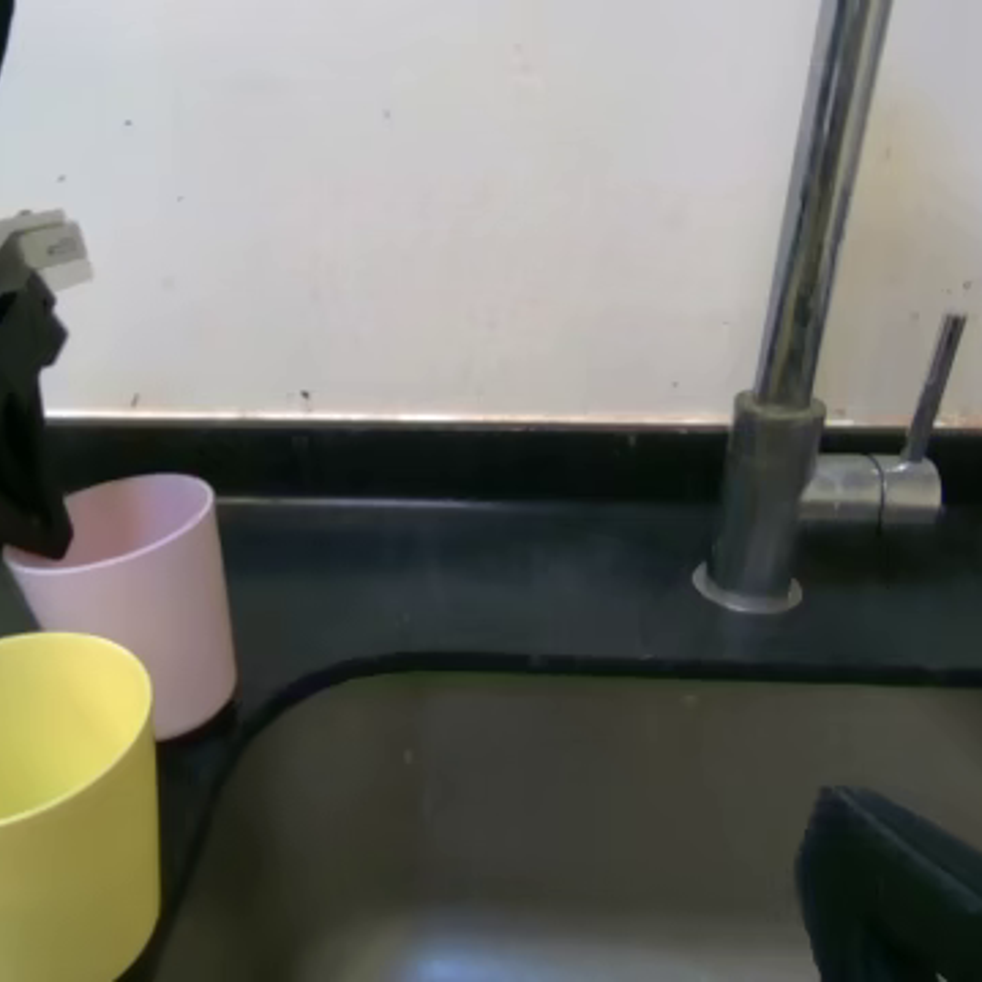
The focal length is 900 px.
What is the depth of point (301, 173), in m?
0.449
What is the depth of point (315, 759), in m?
0.342
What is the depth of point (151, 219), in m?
0.465
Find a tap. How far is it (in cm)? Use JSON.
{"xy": [795, 486], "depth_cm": 37.8}
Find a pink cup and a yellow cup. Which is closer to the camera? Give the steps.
Pink cup: pixel (135, 587), depth ≈ 29.8 cm
Yellow cup: pixel (25, 710), depth ≈ 26.8 cm
Compare the depths: 26.8 < 29.8
Closer to the camera: yellow cup
